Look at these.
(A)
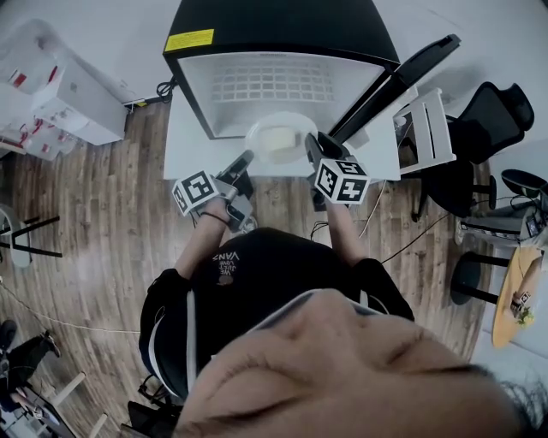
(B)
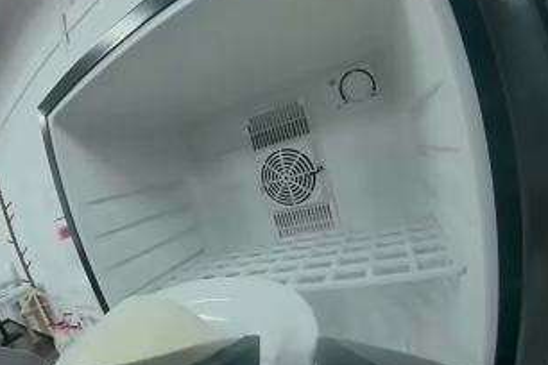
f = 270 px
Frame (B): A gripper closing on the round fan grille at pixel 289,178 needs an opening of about 0.080 m.
